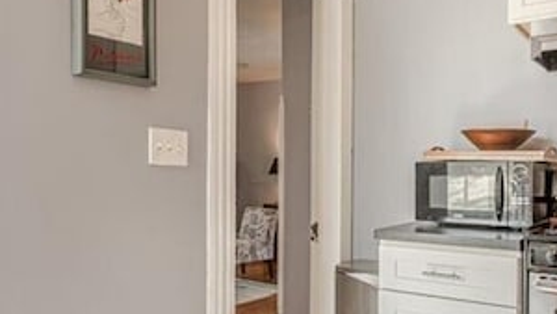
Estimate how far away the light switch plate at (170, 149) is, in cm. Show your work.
Endpoints: (147, 147), (189, 147)
Actual size ≈ 15.6 cm
Size in pixels = 189 − 147 = 42 px
Focal length ≈ 530 px
Depth = focal length × actual size ÷ size in pixels = 530 × 15.6 ÷ 42 = 196.9 cm
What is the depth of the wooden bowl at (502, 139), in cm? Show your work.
Endpoints: (461, 133), (535, 133)
Actual size ≈ 34.4 cm
Size in pixels = 535 − 461 = 74 px
Depth = focal length × actual size ÷ size in pixels = 530 × 34.4 ÷ 74 = 246.4 cm
